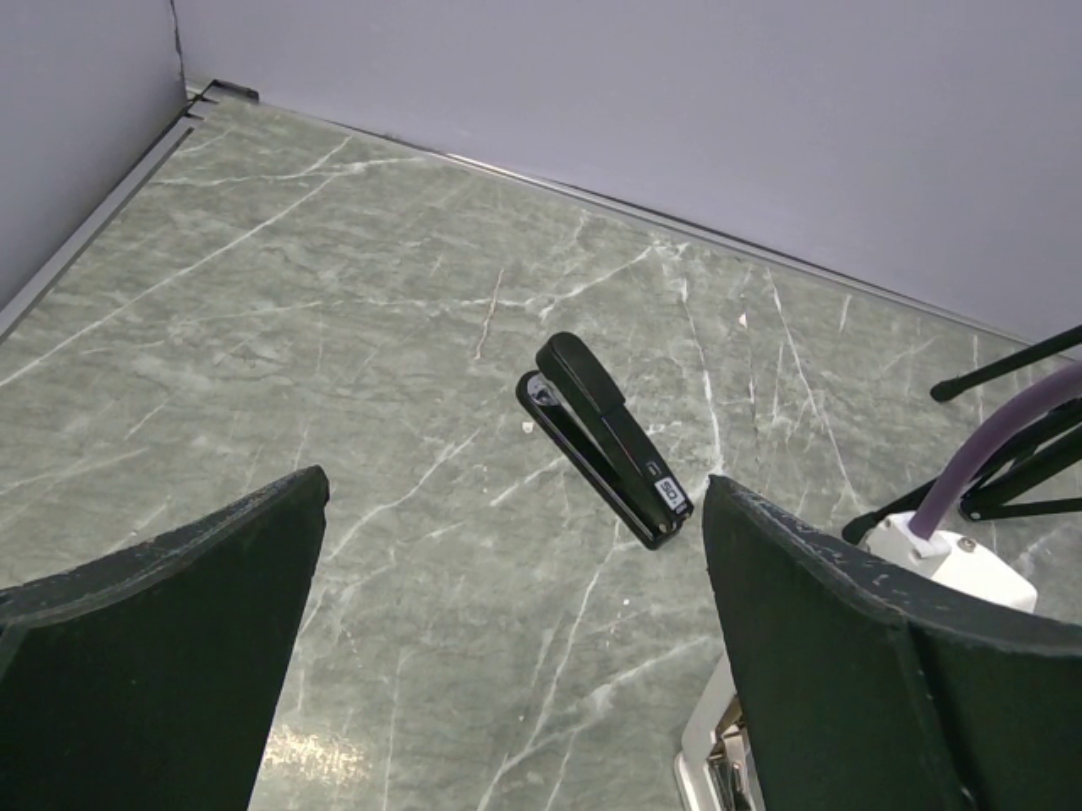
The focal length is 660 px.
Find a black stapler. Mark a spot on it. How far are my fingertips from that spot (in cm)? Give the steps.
Where the fingertips would meet: at (512, 488), depth ~ 14.9 cm
Black stapler: at (572, 397), depth ~ 43.4 cm
Forward = object depth - fingertip depth = 43.4 - 14.9 = 28.5 cm
Right of the fingertips ~ 2.8 cm
Down from the fingertips ~ -2.5 cm
Distance = sqrt(forward**2 + right**2 + down**2) = sqrt(28.5**2 + 2.8**2 + (-2.5)**2) = 28.7 cm
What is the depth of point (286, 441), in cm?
40.7
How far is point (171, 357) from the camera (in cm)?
42.0
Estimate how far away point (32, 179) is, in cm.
44.8
